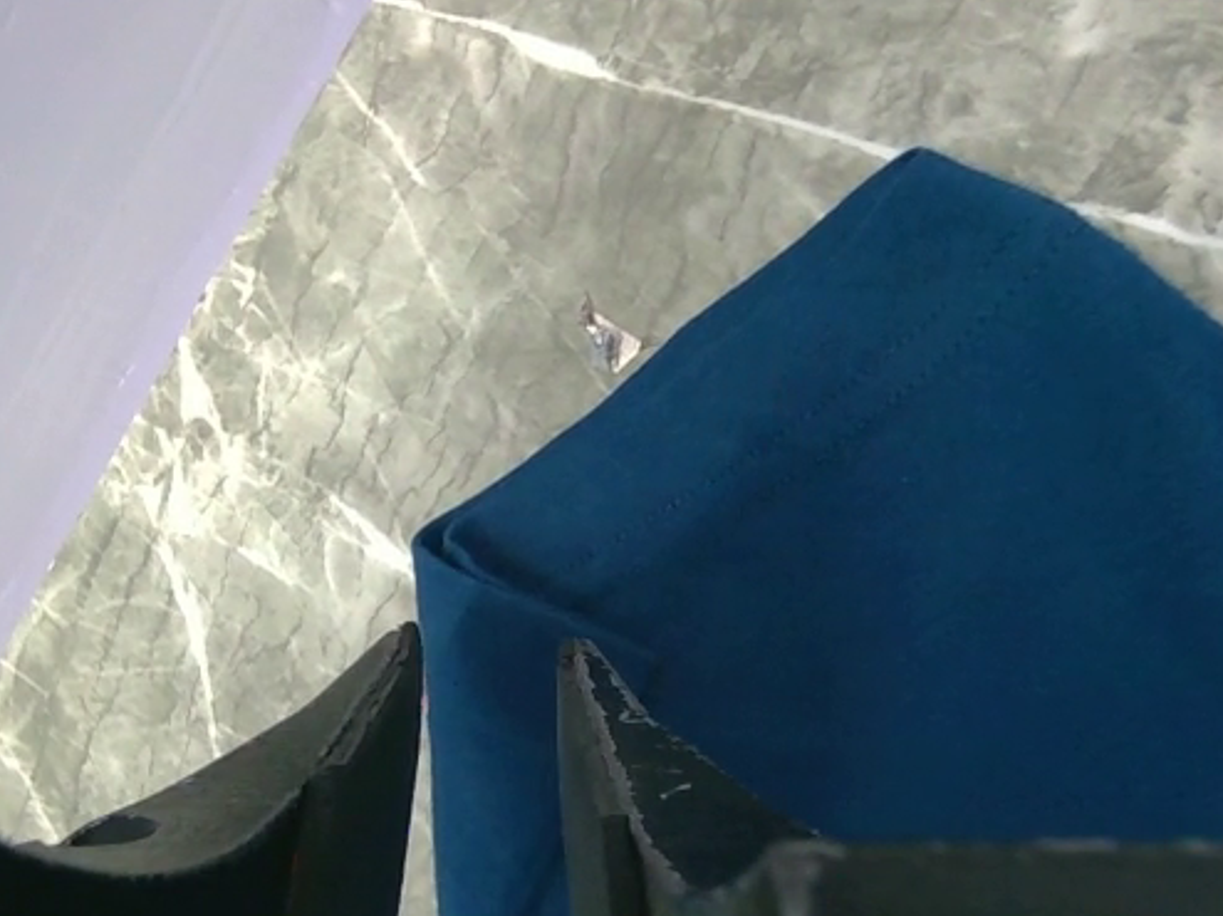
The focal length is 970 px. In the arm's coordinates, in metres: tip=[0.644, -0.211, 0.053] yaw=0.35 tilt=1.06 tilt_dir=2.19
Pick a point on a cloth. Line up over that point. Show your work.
Cloth: pixel (944, 531)
Spot straight below the gripper: (547, 659)
Gap right in the picture ≈ 0.064 m
Gap up in the picture ≈ 0.019 m
Picture right, in the arm's axes = (cos(yaw), sin(yaw)) = (cos(0.35), sin(0.35)) = (0.939, 0.343)
Picture up, in the arm's axes = (-sin(yaw), cos(yaw)) = (-0.343, 0.939)
Move = gap right · picture right + gap up · picture up = 0.064 · (0.939, 0.343) + 0.019 · (-0.343, 0.939) = (0.054, 0.040) m
Target = tip + move = (0.644, -0.211) + (0.054, 0.040) = (0.698, -0.171) m
Length of the move = √(0.054² + 0.040²) = 0.067 m
Lined up to begin with (within 0.02 m)? 0.067 ≥ 0.02, so no
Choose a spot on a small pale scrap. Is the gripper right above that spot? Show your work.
Small pale scrap: pixel (615, 345)
Spot straight below the gripper: (547, 659)
Gap right in the picture ≈ 0.011 m
Gap up in the picture ≈ 0.056 m
Picture right, in the arm's axes = (cos(yaw), sin(yaw)) = (cos(0.35), sin(0.35)) = (0.939, 0.343)
Picture up, in the arm's axes = (-sin(yaw), cos(yaw)) = (-0.343, 0.939)
Move = gap right · picture right + gap up · picture up = 0.011 · (0.939, 0.343) + 0.056 · (-0.343, 0.939) = (-0.009, 0.056) m
Target = tip + move = (0.644, -0.211) + (-0.009, 0.056) = (0.635, -0.155) m
Length of the move = √((-0.009)² + 0.056²) = 0.057 m
Lined up (within 0.02 m)? 0.057 ≥ 0.02, so no
